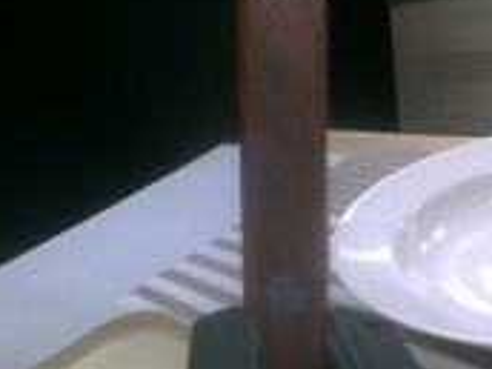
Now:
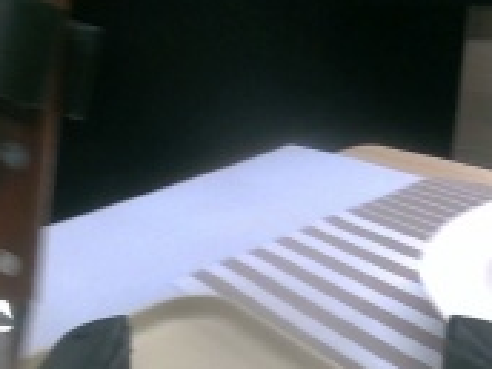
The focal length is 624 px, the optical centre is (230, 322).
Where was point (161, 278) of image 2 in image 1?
[105, 300]
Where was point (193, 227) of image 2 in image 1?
[132, 244]
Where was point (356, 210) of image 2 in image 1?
hidden
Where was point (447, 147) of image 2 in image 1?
[391, 114]
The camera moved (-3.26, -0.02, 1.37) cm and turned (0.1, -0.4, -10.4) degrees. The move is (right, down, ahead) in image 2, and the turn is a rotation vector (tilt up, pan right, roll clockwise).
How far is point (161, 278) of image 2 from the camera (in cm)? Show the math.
Match in image 1: (105, 300)
Lens distortion: small
Corrected for the turn = (105, 300) rotated by (-0.1, 0.4, 10.4) degrees = (115, 279)
Parallax in x = 115 − 161 = -46 px
Pixels from centre = 115 − 230 = -115 px
Depth = (focal length × move right − pixels from centre × move ahead) / parallax = (624 × (-3.26) − (-115) × 1.37) / (-46) = (-2034.24 − (-157.55)) / (-46) = -1876.69 / (-46) = 40.8 cm
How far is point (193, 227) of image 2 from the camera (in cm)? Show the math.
Match in image 1: (132, 244)
Lens distortion: small
Corrected for the turn = (132, 244) rotated by (-0.1, 0.4, 10.4) degrees = (152, 229)
Parallax in x = 152 − 193 = -41 px
Pixels from centre = 152 − 230 = -78 px
Depth = (focal length × move right − pixels from centre × move ahead) / parallax = (624 × (-3.26) − (-78) × 1.37) / (-41) = (-2034.24 − (-106.86)) / (-41) = -1927.38 / (-41) = 47.0 cm
